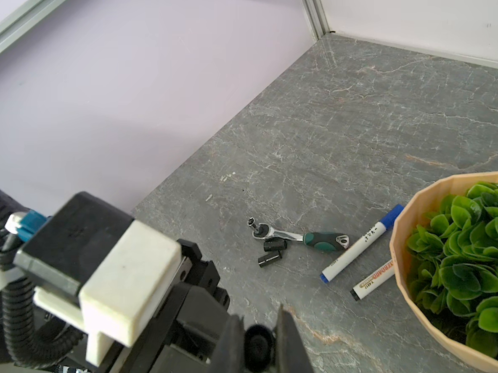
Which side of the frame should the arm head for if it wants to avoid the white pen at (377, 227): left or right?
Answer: left
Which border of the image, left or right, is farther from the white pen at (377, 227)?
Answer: left
